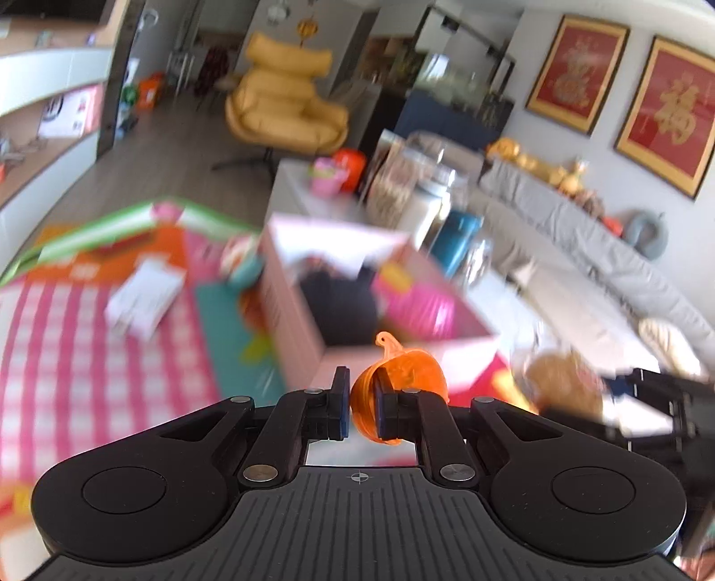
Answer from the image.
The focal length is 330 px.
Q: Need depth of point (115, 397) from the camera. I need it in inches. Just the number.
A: 7.2
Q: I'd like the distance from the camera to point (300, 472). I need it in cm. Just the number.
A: 6.0
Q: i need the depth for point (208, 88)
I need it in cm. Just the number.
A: 305.7
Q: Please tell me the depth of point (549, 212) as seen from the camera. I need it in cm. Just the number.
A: 186.9
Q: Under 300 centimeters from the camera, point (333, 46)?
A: no
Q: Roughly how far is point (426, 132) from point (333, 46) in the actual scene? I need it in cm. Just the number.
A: 373.7
